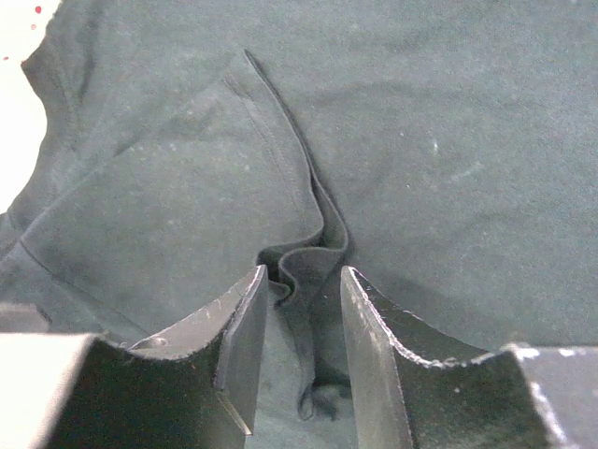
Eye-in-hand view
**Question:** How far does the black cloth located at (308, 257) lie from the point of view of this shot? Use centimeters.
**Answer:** About 18.2 centimeters.

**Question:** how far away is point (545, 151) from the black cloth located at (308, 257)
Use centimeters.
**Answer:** About 11.4 centimeters.

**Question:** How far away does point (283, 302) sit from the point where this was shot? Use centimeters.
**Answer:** About 18.9 centimeters.

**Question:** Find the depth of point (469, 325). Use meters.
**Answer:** About 0.166 meters.

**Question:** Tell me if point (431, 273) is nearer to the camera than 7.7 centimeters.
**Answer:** No.

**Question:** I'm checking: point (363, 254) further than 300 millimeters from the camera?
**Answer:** No.

